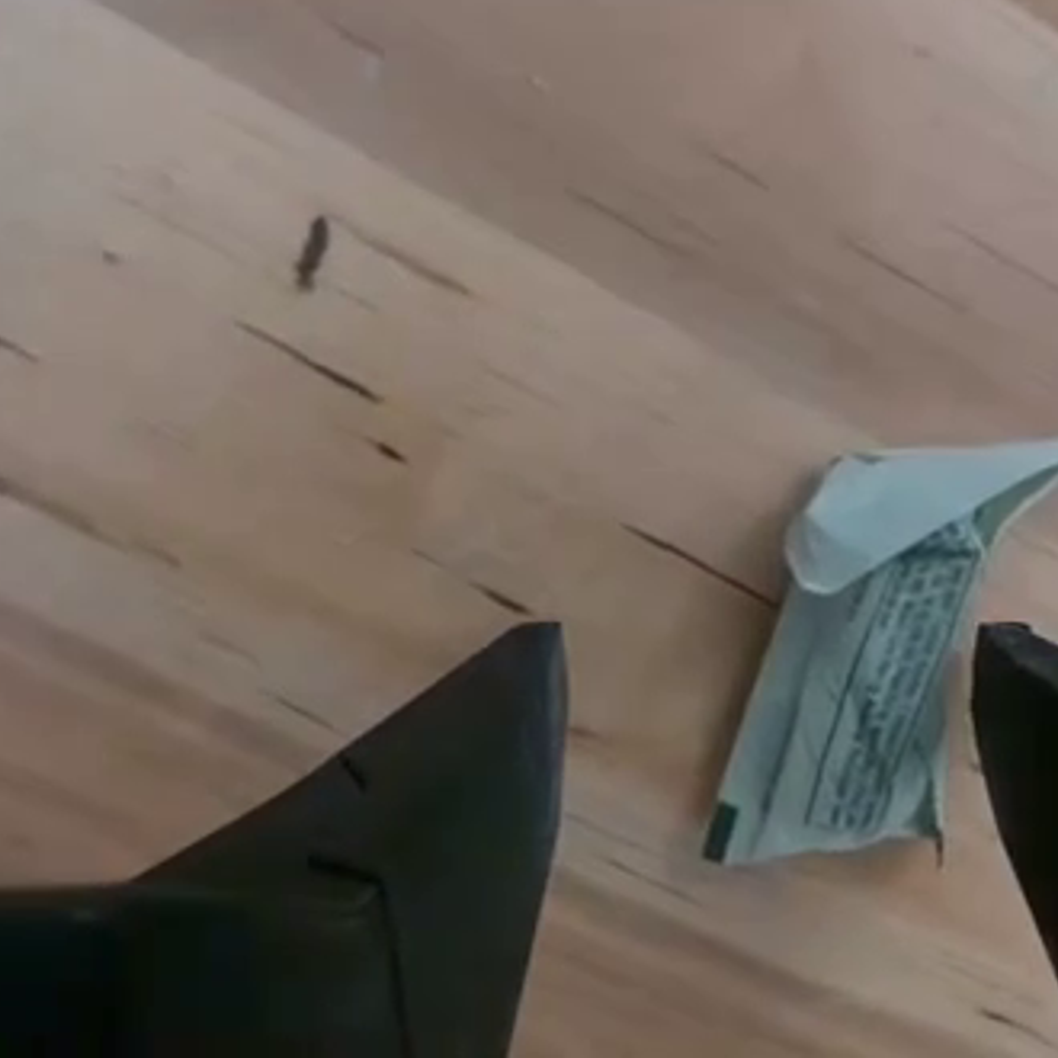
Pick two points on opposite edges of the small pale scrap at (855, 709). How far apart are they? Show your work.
Physical span ≈ 4.5 cm
Opposite edges: (799, 852), (959, 450)
Apparent span = sqrt((959 - 799)^2 + (852 - 450)^2) = 433 px
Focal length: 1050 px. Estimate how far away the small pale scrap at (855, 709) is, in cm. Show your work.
Distance = focal length * physical span / apparent span = 1050 * 4.5 / 433 = 10.9 cm
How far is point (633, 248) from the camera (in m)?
0.097
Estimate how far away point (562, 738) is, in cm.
10.5
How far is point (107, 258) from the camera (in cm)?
9.3
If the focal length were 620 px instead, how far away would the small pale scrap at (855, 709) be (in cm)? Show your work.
Distance = focal length * physical span / apparent span = 620 * 4.5 / 433 = 6.4 cm
